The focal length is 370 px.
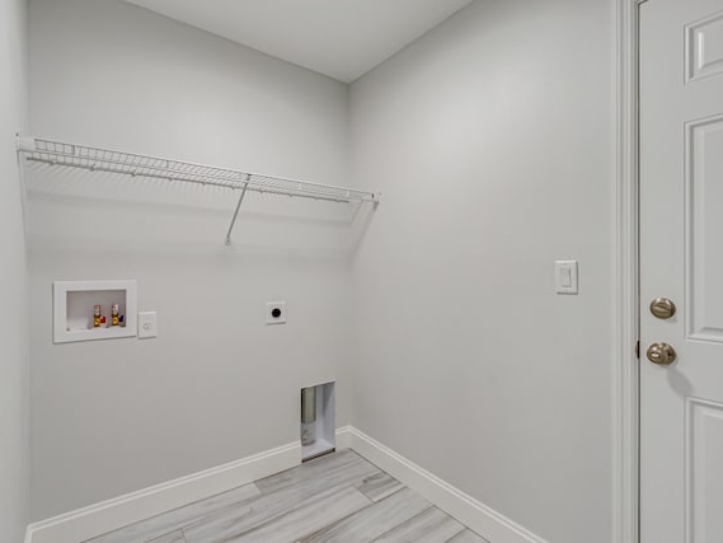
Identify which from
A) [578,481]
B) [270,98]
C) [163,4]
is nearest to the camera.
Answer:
[578,481]

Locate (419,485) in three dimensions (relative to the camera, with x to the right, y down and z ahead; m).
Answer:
(0.32, 1.14, 2.00)

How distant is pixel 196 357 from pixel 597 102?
6.87 ft

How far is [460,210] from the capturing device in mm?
1794

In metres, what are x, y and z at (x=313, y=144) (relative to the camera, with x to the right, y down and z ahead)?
(-0.30, -0.81, 2.39)

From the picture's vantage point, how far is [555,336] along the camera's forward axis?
1.44 meters

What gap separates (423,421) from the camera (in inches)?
79.0

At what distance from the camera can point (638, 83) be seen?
1211 millimetres

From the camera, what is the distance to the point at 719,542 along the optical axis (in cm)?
108

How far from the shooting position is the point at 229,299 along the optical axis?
2.06m

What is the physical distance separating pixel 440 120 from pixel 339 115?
885 millimetres

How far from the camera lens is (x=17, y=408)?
4.33 ft

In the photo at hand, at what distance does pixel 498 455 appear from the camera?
5.37ft

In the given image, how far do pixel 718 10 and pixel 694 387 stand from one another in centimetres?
111

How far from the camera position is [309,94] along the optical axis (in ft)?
7.79

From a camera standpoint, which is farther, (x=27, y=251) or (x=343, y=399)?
(x=343, y=399)

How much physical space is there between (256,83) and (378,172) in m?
0.86

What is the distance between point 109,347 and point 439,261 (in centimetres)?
161

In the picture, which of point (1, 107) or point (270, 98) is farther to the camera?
point (270, 98)

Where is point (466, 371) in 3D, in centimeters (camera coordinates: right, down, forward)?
(51, 48, 178)

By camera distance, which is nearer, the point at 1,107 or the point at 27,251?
the point at 1,107

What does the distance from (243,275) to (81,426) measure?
0.97 metres

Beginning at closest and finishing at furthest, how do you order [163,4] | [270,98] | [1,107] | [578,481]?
[1,107], [578,481], [163,4], [270,98]
